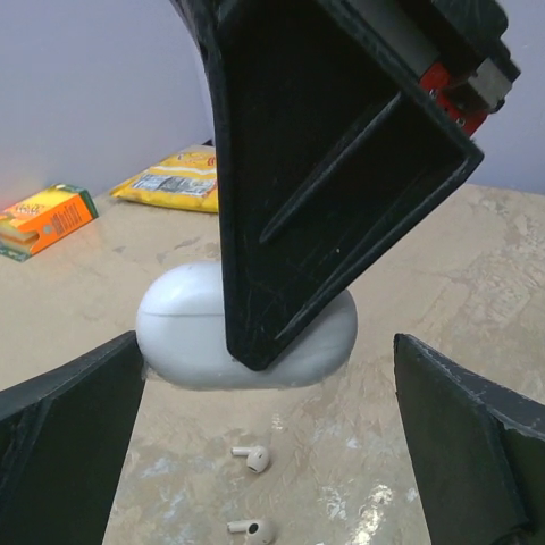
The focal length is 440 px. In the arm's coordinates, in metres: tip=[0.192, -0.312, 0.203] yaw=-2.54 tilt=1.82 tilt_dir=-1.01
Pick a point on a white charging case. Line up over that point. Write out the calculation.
White charging case: at (181, 323)
Where the gripper would land: (268, 349)
Offset right in the picture ≈ -0.021 m
Offset up in the picture ≈ -0.012 m, ignoring height (the point only appears above the landing spot because of the viewpoint)
Picture right, in the arm's axes = (cos(yaw), sin(yaw)) = (cos(-2.54), sin(-2.54)) = (-0.824, -0.566)
Picture up, in the arm's axes = (-sin(yaw), cos(yaw)) = (0.566, -0.824)
Move = offset right · picture right + offset up · picture up = -0.021 · (-0.824, -0.566) + (-0.012) · (0.566, -0.824) = (0.011, 0.022) m
Target = tip + move = (0.192, -0.312) + (0.011, 0.022) = (0.203, -0.290) m
Length of the move = √(0.011² + 0.022²) = 0.025 m
Lined up already (within 0.02 m)? 0.025 ≥ 0.02, so no
